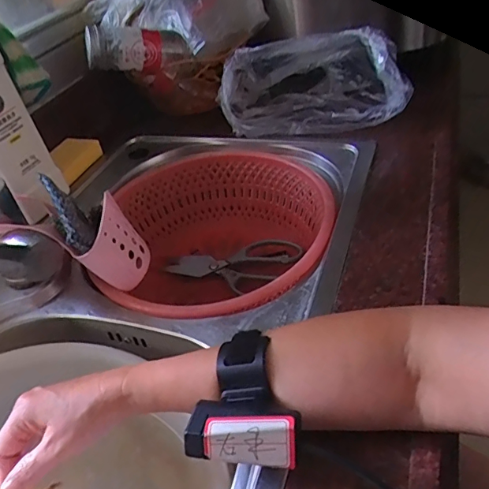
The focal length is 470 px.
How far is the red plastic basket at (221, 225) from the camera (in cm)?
61.2
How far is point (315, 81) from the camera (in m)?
0.63
